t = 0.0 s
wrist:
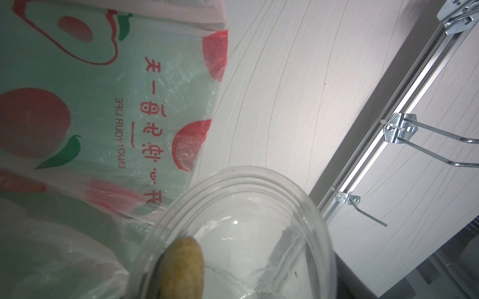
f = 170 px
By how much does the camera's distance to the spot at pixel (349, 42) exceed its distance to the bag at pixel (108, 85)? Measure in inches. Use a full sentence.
The offset in depth of the spot at pixel (349, 42) relative to the bag at pixel (108, 85) is 8.1 inches.

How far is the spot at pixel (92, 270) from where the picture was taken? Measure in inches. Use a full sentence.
Seen from the camera, the spot at pixel (92, 270) lies at a depth of 5.4 inches.

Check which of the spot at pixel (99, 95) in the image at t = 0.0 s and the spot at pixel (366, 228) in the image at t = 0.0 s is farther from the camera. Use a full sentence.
Comparing how far the spot at pixel (99, 95) in the image at t = 0.0 s and the spot at pixel (366, 228) in the image at t = 0.0 s are from the camera, the farther is the spot at pixel (366, 228) in the image at t = 0.0 s.

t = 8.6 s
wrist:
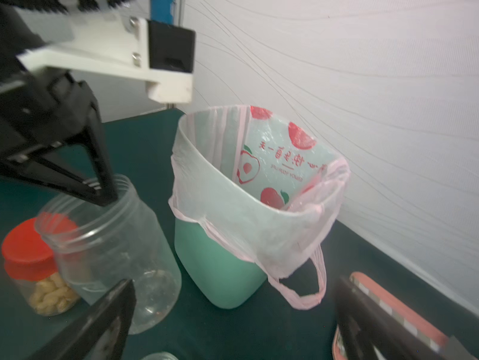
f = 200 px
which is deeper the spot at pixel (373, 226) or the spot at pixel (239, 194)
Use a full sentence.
Of the pair the spot at pixel (373, 226) and the spot at pixel (239, 194), the one farther out is the spot at pixel (373, 226).

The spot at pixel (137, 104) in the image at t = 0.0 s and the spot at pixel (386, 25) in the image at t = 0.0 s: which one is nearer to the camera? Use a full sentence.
Comparing how far the spot at pixel (137, 104) in the image at t = 0.0 s and the spot at pixel (386, 25) in the image at t = 0.0 s are from the camera, the nearer is the spot at pixel (137, 104) in the image at t = 0.0 s.

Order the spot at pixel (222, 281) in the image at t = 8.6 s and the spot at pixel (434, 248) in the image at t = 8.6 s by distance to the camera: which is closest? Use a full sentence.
Of the spot at pixel (434, 248) in the image at t = 8.6 s and the spot at pixel (222, 281) in the image at t = 8.6 s, the one nearer the lens is the spot at pixel (222, 281) in the image at t = 8.6 s.

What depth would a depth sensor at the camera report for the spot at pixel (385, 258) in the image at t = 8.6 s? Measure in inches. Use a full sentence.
The distance from the camera to the spot at pixel (385, 258) in the image at t = 8.6 s is 23.2 inches.

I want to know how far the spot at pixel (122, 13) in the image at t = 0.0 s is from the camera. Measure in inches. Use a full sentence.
From the lens, the spot at pixel (122, 13) in the image at t = 0.0 s is about 4.5 inches away.

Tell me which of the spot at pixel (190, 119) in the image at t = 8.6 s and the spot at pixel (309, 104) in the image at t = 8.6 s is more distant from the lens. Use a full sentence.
Ranking the spot at pixel (190, 119) in the image at t = 8.6 s and the spot at pixel (309, 104) in the image at t = 8.6 s by depth, the farther comes out as the spot at pixel (309, 104) in the image at t = 8.6 s.

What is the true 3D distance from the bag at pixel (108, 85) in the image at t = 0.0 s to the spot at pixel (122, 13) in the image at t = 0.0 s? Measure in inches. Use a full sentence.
The bag at pixel (108, 85) in the image at t = 0.0 s and the spot at pixel (122, 13) in the image at t = 0.0 s sit about 2.2 inches from each other.

